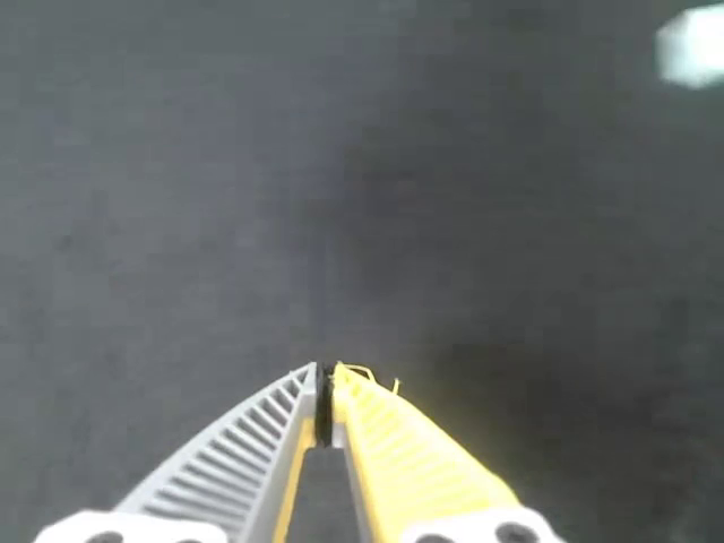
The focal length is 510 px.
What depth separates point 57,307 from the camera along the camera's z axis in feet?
0.57

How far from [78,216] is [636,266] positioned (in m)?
0.18

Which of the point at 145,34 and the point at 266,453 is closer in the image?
the point at 266,453

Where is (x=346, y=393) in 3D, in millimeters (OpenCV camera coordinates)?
(-1, 29, 117)

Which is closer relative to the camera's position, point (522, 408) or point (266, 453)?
point (266, 453)

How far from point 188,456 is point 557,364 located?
11.8 centimetres

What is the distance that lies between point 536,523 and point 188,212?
0.13 metres

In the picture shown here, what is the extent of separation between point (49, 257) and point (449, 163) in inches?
5.30

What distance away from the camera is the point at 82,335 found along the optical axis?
0.568 feet

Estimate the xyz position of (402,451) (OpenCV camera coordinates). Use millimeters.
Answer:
(10, 35, 96)

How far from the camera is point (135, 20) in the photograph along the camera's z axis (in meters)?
0.16

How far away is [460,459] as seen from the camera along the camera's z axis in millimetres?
92

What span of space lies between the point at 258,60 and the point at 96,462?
5.68 inches

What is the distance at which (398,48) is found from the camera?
0.16 m

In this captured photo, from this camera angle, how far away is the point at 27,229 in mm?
172

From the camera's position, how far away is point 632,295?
0.524 feet

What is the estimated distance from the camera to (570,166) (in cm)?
15.8

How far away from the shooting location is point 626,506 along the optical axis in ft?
0.55

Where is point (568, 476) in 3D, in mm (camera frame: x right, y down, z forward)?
(71, 68, 167)

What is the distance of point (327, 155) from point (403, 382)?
0.253 ft
